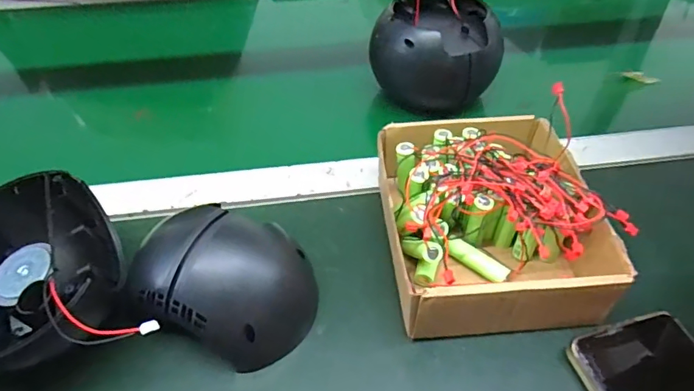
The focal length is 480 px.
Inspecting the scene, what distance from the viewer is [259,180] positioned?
1.406ft

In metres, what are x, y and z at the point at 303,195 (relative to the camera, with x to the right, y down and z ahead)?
(-0.038, 0.000, 0.417)

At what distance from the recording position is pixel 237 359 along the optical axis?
0.985ft

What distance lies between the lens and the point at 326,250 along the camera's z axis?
37.4 centimetres

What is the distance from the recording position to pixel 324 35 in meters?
0.78

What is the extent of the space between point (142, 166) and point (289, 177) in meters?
0.42

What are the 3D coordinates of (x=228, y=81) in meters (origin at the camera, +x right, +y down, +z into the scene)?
(-0.188, -0.181, 0.763)

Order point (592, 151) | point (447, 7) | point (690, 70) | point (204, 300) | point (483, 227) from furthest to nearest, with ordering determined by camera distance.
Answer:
point (690, 70) > point (447, 7) > point (592, 151) > point (483, 227) > point (204, 300)

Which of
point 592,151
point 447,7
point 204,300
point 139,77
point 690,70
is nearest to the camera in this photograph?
point 204,300

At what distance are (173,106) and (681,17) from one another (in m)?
0.89

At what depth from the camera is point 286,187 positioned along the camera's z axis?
0.42m

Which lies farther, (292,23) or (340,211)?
(292,23)

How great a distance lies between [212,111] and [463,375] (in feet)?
2.01

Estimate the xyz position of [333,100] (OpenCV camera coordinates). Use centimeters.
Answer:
(-2.2, -16.4, 82.6)

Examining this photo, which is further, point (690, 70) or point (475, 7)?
point (690, 70)

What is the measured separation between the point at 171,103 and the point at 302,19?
24.1 cm

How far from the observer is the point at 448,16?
0.49m

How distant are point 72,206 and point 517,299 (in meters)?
0.30

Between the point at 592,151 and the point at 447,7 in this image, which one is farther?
the point at 447,7

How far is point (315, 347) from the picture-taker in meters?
0.32

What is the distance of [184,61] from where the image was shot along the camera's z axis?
0.72m

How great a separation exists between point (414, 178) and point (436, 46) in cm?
15.4

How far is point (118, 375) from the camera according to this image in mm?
308
